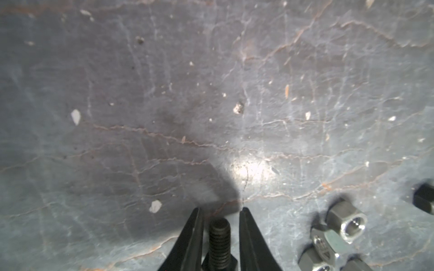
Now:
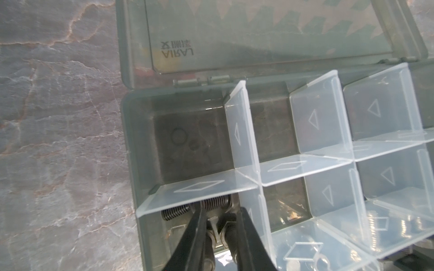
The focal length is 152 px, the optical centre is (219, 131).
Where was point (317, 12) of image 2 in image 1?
out of view
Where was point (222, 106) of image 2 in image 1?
out of view
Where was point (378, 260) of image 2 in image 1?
out of view
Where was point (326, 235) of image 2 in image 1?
out of view
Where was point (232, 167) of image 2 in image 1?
out of view
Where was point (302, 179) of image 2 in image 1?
out of view
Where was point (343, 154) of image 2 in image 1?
out of view
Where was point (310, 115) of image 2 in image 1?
out of view
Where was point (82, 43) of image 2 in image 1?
out of view
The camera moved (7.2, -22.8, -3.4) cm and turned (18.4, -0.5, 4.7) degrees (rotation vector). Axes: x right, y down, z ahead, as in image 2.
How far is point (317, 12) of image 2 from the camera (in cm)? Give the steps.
Match in image 1: out of view, so can't triangulate
Depth by eye ≈ 18.0 cm
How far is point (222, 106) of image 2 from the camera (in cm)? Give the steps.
Match in image 1: out of view, so can't triangulate
Depth by eye ≈ 14.7 cm
